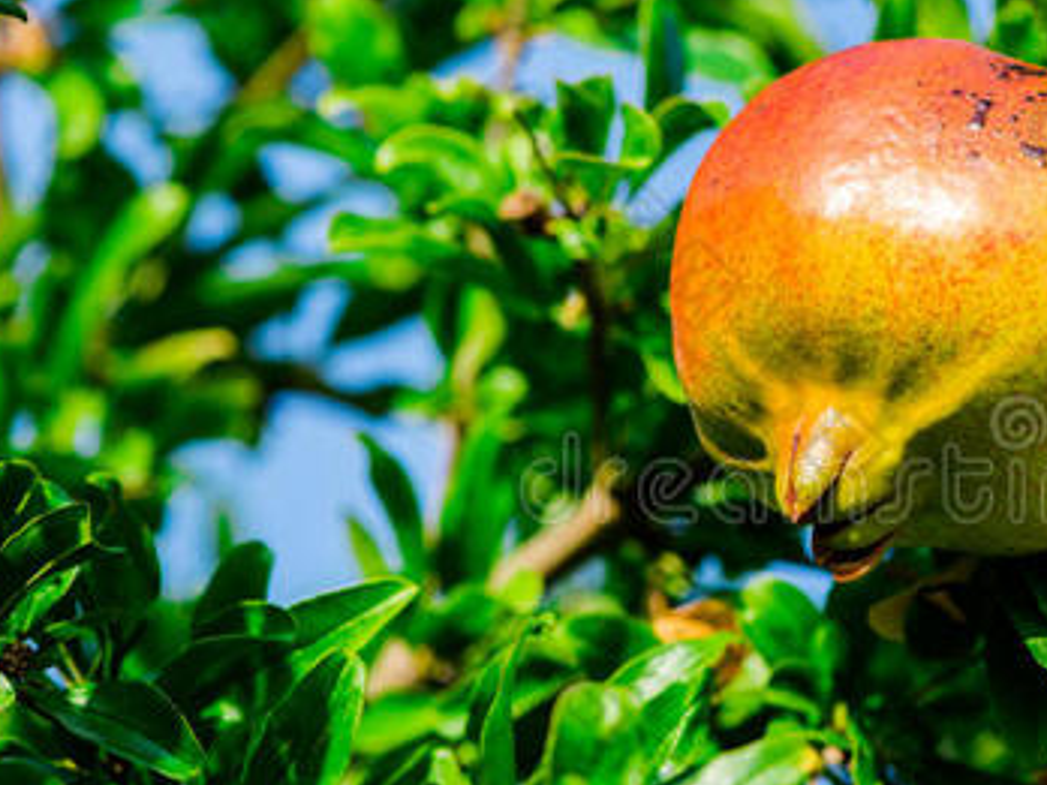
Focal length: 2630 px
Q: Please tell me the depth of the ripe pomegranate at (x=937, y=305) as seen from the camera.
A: 0.39 m
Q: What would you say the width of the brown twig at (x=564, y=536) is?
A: 0.01 m
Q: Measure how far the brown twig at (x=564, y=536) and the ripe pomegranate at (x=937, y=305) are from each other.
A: 0.18 m
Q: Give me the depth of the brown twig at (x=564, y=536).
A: 0.55 m
